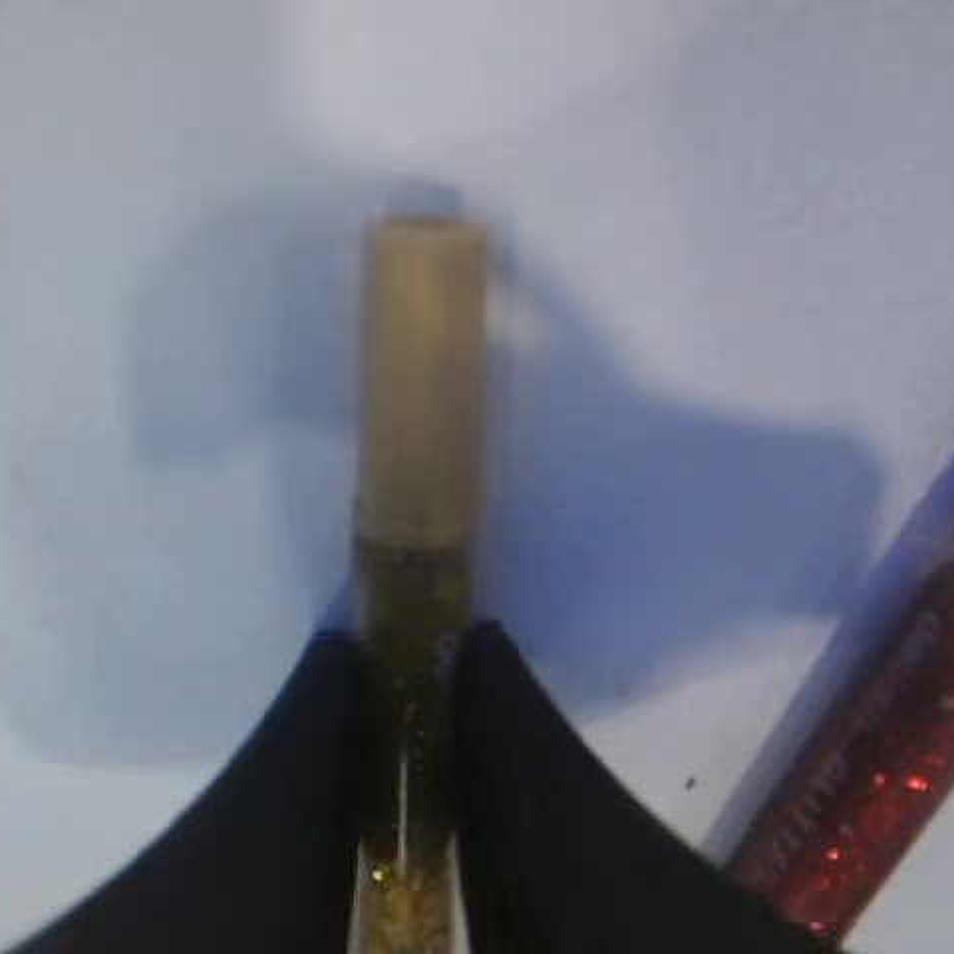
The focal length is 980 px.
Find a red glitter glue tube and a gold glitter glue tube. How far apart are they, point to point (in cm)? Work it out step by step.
Red glitter glue tube: at (883, 760), depth ≈ 11.2 cm
Gold glitter glue tube: at (428, 263), depth ≈ 9.9 cm
Difference across the image ≈ 7.5 cm
Depth difference = 11.2 - 9.9 = 1.3 cm
Straight-line distance = sqrt(difference across the image^2 + depth difference^2) = sqrt(7.5^2 + 1.3^2) = 7.6 cm
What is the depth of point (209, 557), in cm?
11.4
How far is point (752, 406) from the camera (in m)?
0.11
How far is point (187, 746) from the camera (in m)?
0.12
